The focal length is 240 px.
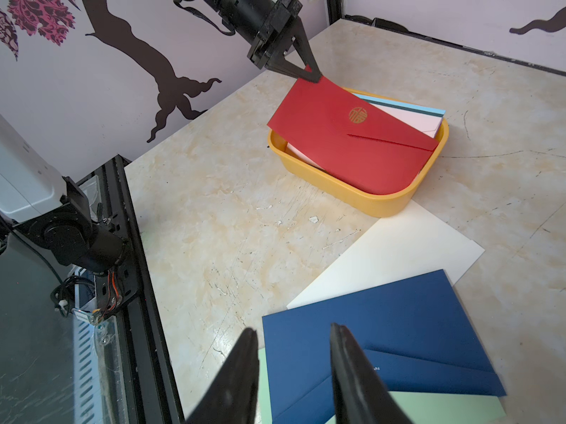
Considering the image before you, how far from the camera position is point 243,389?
0.075 m

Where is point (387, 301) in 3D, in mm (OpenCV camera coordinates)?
(123, 97, 274)

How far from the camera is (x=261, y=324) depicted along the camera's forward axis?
1.028 feet

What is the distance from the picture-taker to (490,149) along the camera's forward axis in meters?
0.329

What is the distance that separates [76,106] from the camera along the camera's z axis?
0.543 m

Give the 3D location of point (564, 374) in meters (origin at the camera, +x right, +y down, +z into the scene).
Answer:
(0.251, 0.135, 0.205)

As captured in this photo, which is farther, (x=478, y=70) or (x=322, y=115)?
(x=478, y=70)

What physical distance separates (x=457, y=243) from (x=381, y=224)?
90 millimetres

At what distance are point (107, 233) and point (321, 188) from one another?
14.18 inches

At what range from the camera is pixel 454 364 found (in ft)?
0.755

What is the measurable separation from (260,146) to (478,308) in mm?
412

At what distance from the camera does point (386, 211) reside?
308mm

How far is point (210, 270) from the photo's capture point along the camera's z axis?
0.376 meters

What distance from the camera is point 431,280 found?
0.270 metres

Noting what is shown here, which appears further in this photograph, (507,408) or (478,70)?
(478,70)

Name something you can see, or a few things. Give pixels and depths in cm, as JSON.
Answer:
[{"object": "red envelope", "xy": [348, 147], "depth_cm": 34.0}, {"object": "orange-yellow storage box", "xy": [367, 200], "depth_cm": 29.0}, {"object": "navy envelope", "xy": [403, 322], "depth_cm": 26.0}]

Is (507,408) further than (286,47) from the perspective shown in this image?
No

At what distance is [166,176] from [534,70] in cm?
71.2
